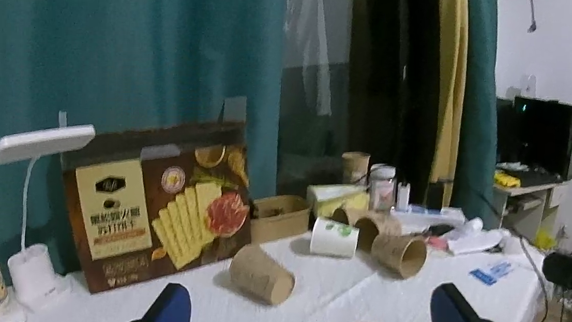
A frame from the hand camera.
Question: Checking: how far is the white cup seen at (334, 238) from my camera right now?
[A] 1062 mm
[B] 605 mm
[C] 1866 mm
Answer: [B] 605 mm

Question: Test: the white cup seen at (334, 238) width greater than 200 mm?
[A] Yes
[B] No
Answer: [B] No

